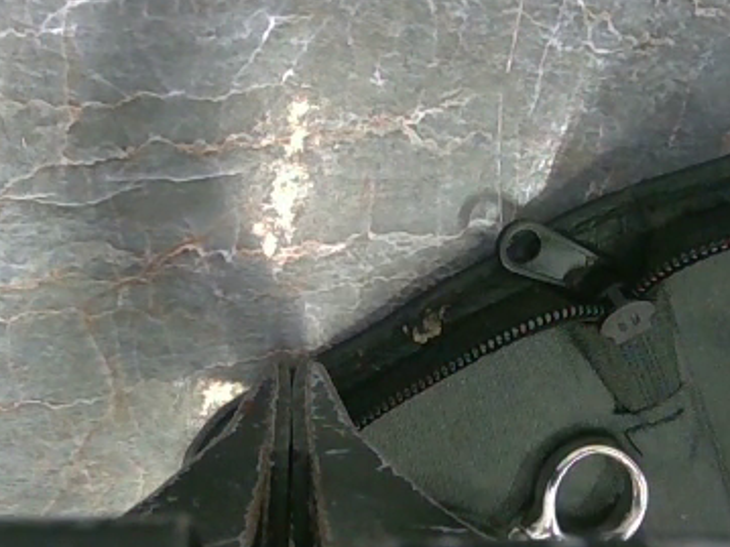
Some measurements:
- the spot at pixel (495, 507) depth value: 0.176 metres
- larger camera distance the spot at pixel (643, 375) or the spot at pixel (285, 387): the spot at pixel (643, 375)
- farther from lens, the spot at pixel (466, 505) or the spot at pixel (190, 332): the spot at pixel (466, 505)
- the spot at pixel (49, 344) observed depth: 0.136 metres
